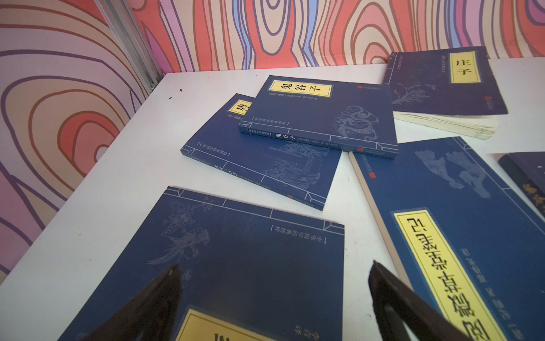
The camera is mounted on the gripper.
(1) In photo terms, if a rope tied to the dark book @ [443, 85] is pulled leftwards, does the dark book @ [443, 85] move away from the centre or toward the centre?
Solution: Toward the centre
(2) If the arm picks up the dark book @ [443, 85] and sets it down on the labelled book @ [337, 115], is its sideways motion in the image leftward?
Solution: Yes
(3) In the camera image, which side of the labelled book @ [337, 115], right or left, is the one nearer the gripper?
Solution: Left
